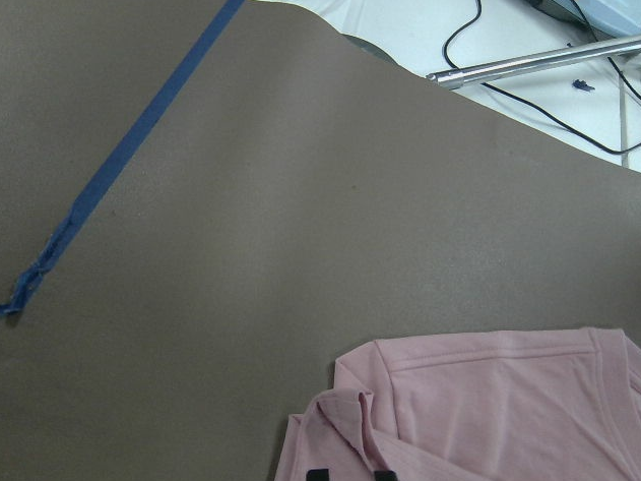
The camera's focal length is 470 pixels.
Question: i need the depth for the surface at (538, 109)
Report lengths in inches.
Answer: About 21 inches from the camera.

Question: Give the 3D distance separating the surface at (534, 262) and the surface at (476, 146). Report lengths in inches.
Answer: Best guess: 3 inches.

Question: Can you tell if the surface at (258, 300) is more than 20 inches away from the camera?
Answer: nope

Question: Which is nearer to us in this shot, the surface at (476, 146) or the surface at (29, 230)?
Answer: The surface at (29, 230), I think.

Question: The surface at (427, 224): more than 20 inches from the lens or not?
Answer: nope

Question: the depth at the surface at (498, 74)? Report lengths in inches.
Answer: Close to 20 inches.

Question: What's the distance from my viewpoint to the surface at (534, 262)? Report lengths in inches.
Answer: That's 11 inches.

